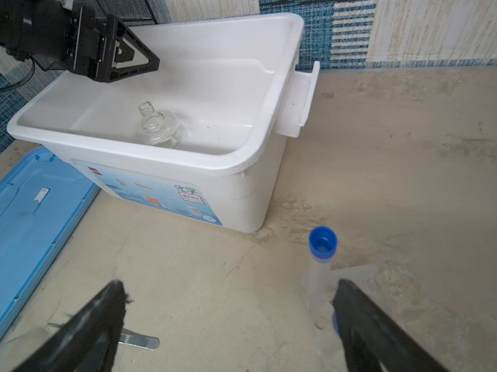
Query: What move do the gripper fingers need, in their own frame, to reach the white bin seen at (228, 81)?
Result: 0.1 centimeters to the right; 1.2 centimeters up; 34.3 centimeters forward
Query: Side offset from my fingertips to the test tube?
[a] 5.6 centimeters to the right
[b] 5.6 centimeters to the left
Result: a
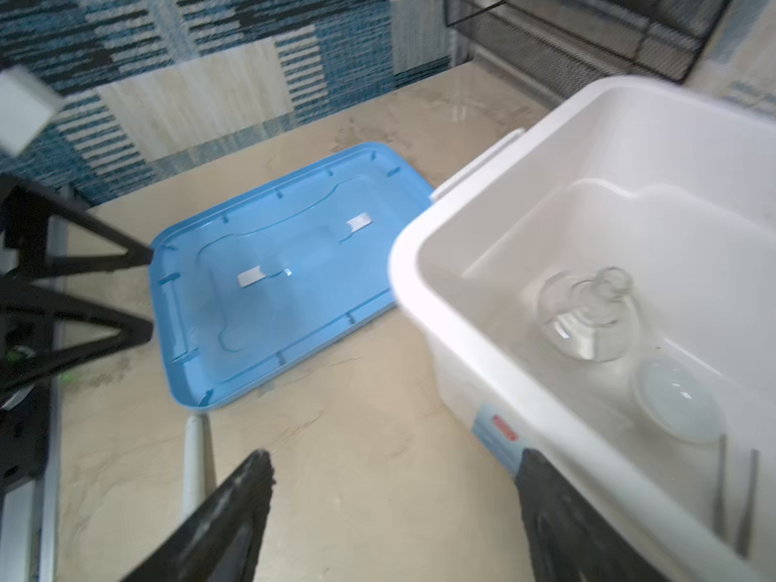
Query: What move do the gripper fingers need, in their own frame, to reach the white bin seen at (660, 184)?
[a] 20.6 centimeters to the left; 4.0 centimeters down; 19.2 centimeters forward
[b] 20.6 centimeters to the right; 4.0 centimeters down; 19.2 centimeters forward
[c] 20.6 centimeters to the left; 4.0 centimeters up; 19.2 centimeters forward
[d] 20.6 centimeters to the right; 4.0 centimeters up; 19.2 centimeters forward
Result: d
